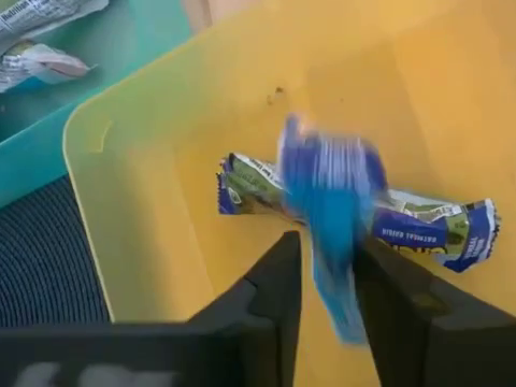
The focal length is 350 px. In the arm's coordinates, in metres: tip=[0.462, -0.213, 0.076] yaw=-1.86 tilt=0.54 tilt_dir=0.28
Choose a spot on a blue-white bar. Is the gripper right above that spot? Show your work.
Blue-white bar: at (330, 210)
Going straight down, the gripper lands at: (325, 249)
Error right in the picture ≈ 0.004 m
Error up in the picture ≈ 0.013 m
Picture right, in the arm's axes = (cos(yaw), sin(yaw)) = (cos(-1.86), sin(-1.86)) = (-0.285, -0.958)
Picture up, in the arm's axes = (-sin(yaw), cos(yaw)) = (0.958, -0.285)
Move = error right × picture right + error up × picture up = 0.004 × (-0.285, -0.958) + 0.013 × (0.958, -0.285) = (0.011, -0.008) m
New position = tip + move = (0.462, -0.213) + (0.011, -0.008) = (0.473, -0.221) m
Distance to move = √(0.011² + (-0.008)²) = 0.014 m
Lined up (within 0.02 m)? 0.014 < 0.02, so yes
